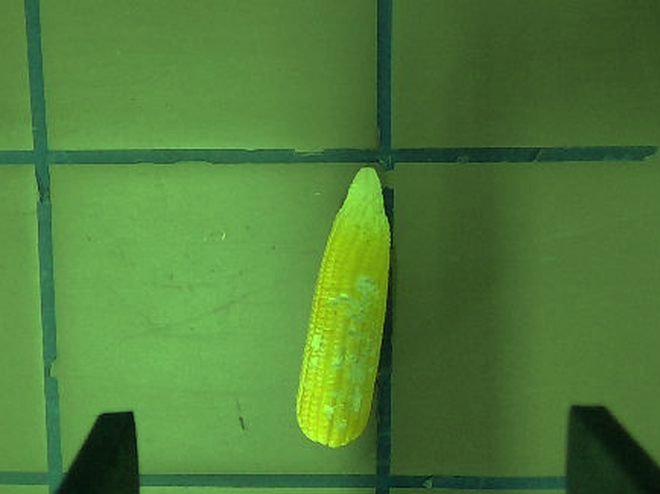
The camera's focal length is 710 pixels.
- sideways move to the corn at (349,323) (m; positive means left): -0.02
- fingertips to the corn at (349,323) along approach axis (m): 0.29
